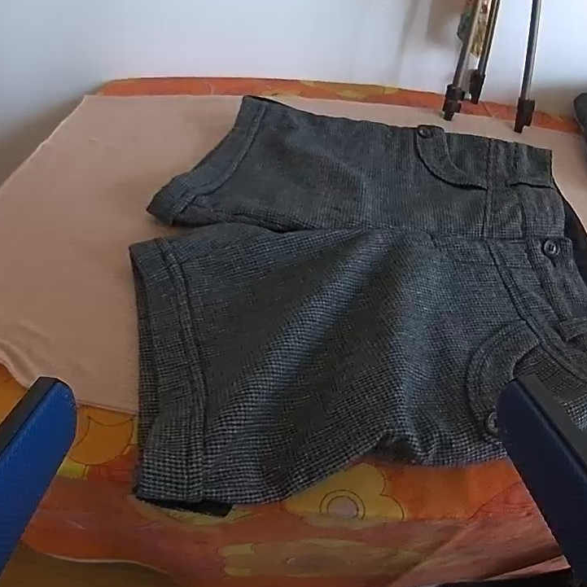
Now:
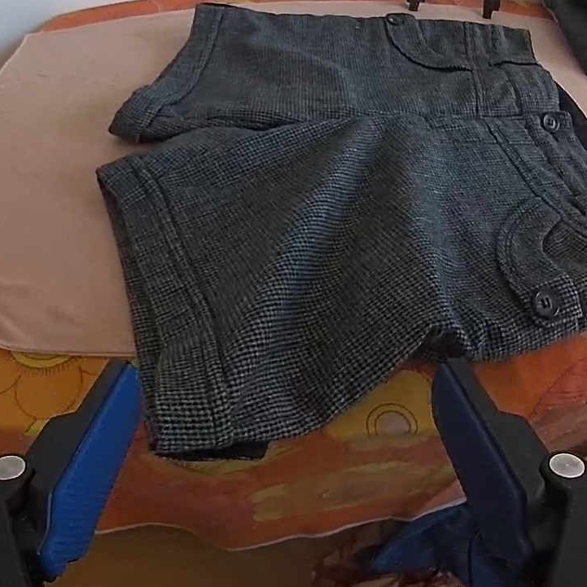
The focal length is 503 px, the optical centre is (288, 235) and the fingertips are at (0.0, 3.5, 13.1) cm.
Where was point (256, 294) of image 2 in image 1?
[245, 381]
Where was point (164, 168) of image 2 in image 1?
[189, 255]
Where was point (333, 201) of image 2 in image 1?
[329, 307]
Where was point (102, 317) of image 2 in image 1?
[114, 377]
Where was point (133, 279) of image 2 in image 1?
[146, 349]
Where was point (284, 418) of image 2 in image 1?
[249, 487]
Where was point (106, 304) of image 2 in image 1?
[119, 366]
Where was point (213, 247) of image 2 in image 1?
[218, 333]
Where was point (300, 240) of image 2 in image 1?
[292, 340]
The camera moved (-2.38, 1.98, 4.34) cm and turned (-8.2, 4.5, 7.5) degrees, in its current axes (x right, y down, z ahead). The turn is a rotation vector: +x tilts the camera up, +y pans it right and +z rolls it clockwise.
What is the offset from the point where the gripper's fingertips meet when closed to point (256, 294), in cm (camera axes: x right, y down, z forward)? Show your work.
Match in image 1: (245, 381)
Lens distortion: small
Corrected for the turn = (245, 381) rotated by (8.2, -4.5, -7.5) degrees = (221, 313)
Shift in x = 221 − 256 = -35 px
Pixels from centre = 221 − 288 = -67 px
Depth = (focal length × move right − pixels from centre × move ahead) ÷ shift = (503 × (-2.38) − (-67) × 4.34) ÷ (-35) = (-1197.14 − (-290.78)) ÷ (-35) = -906.36 ÷ (-35) = 25.9 cm
Right of the camera = (x − centre x) × depth ÷ focal length = (256 − 288) × 25.9 ÷ 503 = -1.6 cm
Down from the camera = (y − centre y) × depth ÷ focal length = (294 − 235) × 25.9 ÷ 503 = 3.0 cm
From the fingertips = (right, down, depth) − fingertips = (-1.6, 3.0, 25.9) − (0.0, 3.5, 13.1) = (-1.6, -0.5, 12.8) cm
Between the fingers? no
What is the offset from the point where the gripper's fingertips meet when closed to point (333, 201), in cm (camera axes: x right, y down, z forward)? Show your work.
Match in image 1: (329, 307)
Lens distortion: small
Corrected for the turn = (329, 307) rotated by (8.2, -4.5, -7.5) degrees = (293, 231)
Shift in x = 293 − 333 = -40 px
Pixels from centre = 293 − 288 = 5 px
Depth = (focal length × move right − pixels from centre × move ahead) ÷ shift = (503 × (-2.38) − 5 × 4.34) ÷ (-40) = (-1197.14 − 21.7) ÷ (-40) = -1218.84 ÷ (-40) = 30.5 cm
Right of the camera = (x − centre x) × depth ÷ focal length = (333 − 288) × 30.5 ÷ 503 = 2.7 cm
Down from the camera = (y − centre y) × depth ÷ focal length = (201 − 235) × 30.5 ÷ 503 = -2.1 cm
From the fingertips = (right, down, depth) − fingertips = (2.7, -2.1, 30.5) − (0.0, 3.5, 13.1) = (2.7, -5.6, 17.4) cm
Between the fingers? no
